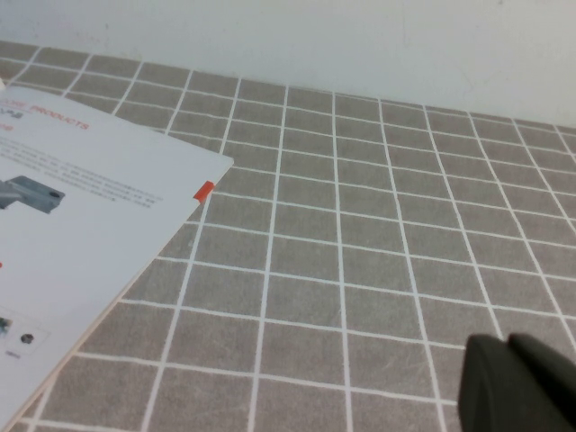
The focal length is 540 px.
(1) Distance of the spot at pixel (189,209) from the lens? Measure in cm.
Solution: 37.9 cm
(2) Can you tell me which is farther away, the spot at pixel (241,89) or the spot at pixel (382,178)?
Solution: The spot at pixel (241,89)
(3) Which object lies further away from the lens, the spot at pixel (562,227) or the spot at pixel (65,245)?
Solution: The spot at pixel (562,227)
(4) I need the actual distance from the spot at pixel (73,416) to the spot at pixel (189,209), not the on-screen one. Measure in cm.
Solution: 16.5 cm
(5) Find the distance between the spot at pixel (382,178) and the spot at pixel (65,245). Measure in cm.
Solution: 25.0 cm
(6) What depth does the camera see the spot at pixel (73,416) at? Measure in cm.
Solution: 25.0 cm
